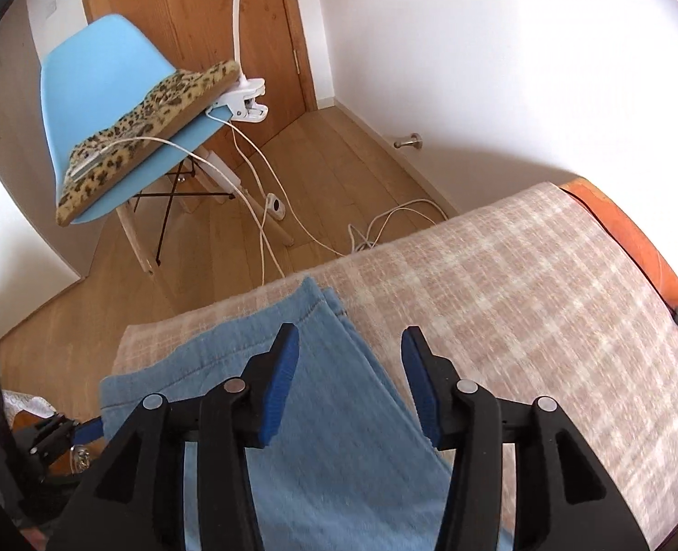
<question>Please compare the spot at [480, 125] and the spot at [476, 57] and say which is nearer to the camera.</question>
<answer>spot at [476, 57]</answer>
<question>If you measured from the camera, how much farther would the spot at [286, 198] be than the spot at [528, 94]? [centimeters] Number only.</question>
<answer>54.0</answer>
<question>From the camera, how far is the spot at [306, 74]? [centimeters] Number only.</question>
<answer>107.9</answer>
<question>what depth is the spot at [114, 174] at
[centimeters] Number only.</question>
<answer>27.9</answer>
